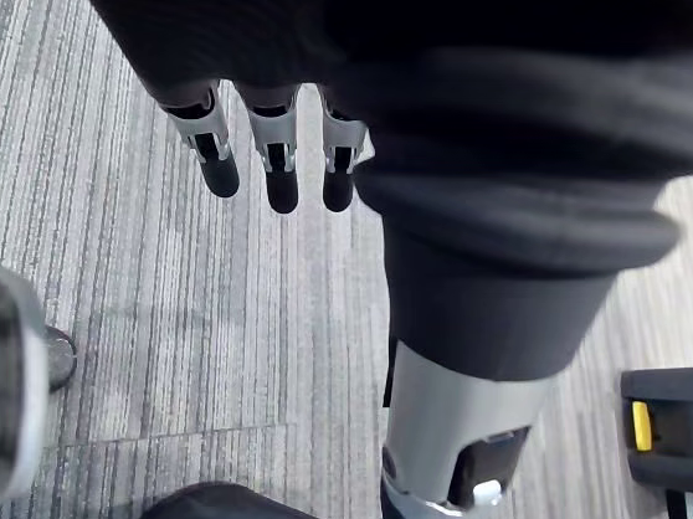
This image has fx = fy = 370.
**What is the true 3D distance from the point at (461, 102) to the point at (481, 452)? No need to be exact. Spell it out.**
six centimetres

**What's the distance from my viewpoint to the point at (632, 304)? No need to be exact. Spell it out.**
ninety-four centimetres

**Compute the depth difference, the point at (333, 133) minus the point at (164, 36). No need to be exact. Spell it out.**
seven centimetres

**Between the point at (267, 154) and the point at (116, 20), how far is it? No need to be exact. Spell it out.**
nine centimetres

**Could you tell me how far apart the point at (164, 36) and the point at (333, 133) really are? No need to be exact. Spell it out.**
eight centimetres

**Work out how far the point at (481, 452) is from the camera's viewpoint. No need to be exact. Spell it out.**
six centimetres

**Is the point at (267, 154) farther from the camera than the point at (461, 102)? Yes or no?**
yes

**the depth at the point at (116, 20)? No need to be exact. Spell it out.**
seven centimetres

